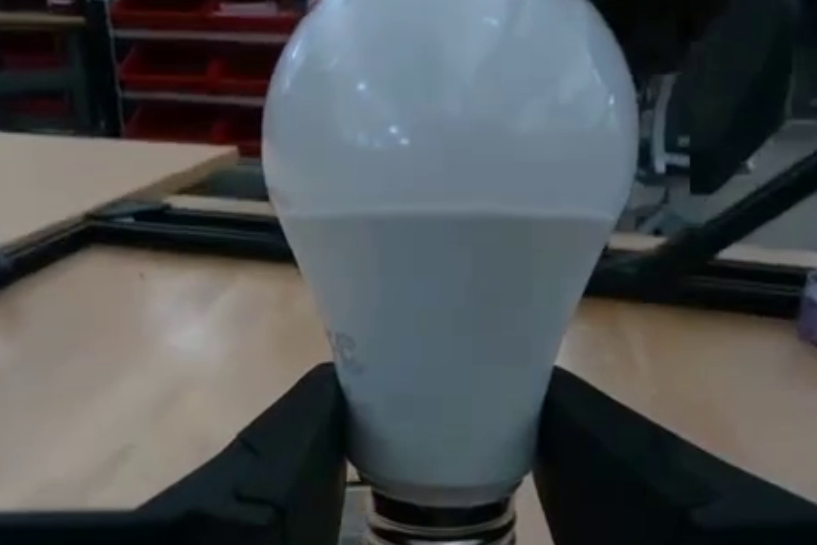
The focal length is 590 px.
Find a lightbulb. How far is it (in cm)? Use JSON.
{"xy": [451, 133], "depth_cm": 7.1}
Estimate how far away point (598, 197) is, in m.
0.08
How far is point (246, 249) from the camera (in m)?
0.52
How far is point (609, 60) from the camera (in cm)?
7.8
